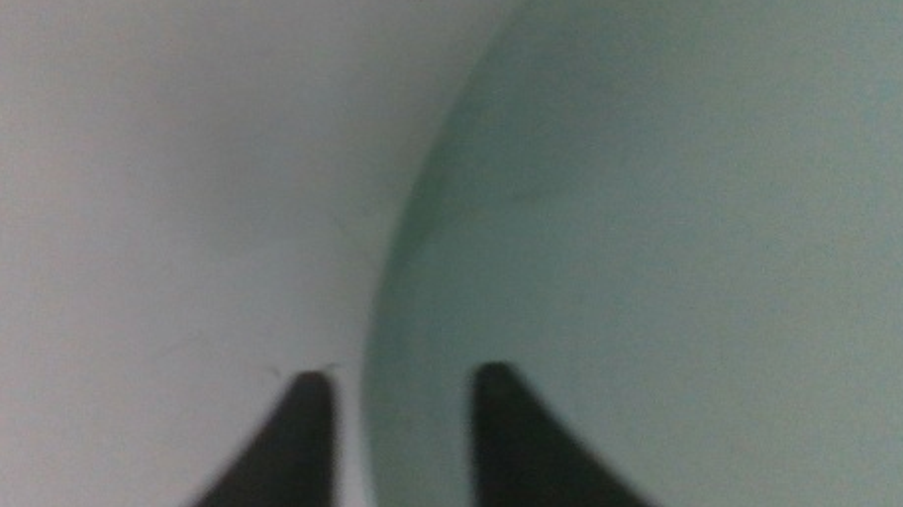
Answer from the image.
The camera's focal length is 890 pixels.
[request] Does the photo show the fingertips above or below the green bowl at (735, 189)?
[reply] Below.
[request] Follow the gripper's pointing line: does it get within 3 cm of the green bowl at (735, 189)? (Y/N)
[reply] N.
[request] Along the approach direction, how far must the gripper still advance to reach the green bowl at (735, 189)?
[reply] 5 cm.
